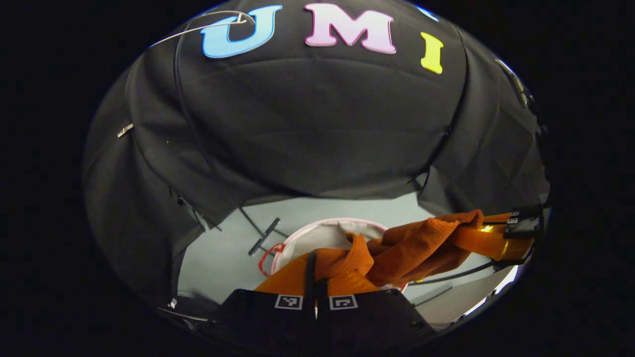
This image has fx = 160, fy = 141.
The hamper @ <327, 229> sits 49.6 cm from the camera.
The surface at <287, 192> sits 102.5 cm from the camera.
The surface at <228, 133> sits 60.0 cm from the camera.
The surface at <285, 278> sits 9.3 cm from the camera.
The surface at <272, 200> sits 104.4 cm from the camera.
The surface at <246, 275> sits 66.6 cm from the camera.
